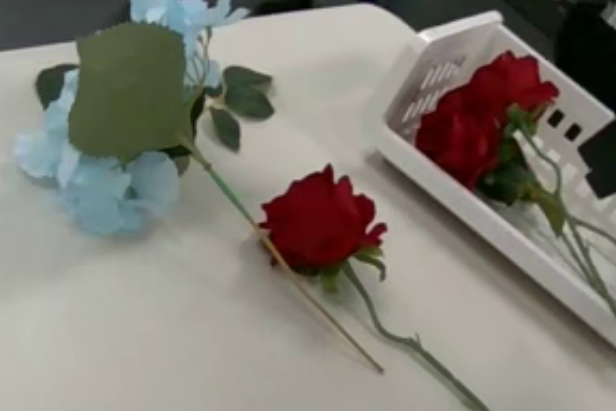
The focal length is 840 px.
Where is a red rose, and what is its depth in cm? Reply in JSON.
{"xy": [319, 219], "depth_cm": 56.5}
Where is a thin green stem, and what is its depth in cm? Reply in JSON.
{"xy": [351, 272], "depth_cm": 63.2}
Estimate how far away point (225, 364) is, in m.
0.50
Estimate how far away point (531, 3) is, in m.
4.79
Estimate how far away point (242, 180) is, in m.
0.65
